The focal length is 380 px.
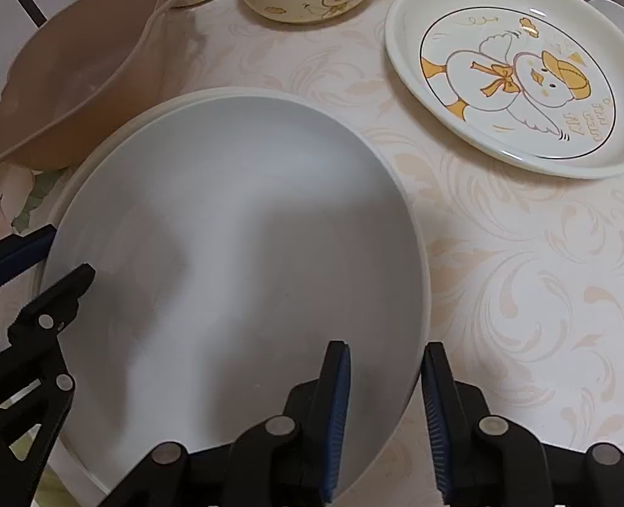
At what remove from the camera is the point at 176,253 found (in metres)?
0.164

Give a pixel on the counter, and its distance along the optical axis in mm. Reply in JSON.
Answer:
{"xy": [565, 271], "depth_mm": 146}

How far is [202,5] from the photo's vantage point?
0.797ft

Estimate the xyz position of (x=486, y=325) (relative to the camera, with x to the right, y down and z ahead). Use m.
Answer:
(0.074, 0.031, 0.146)

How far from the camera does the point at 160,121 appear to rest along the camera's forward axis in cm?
14.8

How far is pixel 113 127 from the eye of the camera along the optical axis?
18.5cm

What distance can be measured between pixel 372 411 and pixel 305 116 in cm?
11.4

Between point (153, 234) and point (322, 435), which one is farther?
point (153, 234)

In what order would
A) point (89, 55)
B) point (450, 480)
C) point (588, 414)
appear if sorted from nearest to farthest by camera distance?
1. point (450, 480)
2. point (588, 414)
3. point (89, 55)

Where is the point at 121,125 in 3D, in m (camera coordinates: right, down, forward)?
(-0.113, -0.072, 0.188)

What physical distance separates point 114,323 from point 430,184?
0.162 metres

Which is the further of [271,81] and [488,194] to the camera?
[271,81]

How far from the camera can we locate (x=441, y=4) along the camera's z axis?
0.190 m

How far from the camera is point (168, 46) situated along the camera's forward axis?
23.0 centimetres

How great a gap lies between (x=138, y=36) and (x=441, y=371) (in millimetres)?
293

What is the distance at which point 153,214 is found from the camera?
0.163 m

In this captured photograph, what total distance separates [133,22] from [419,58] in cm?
21.0

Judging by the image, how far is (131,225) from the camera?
160 millimetres
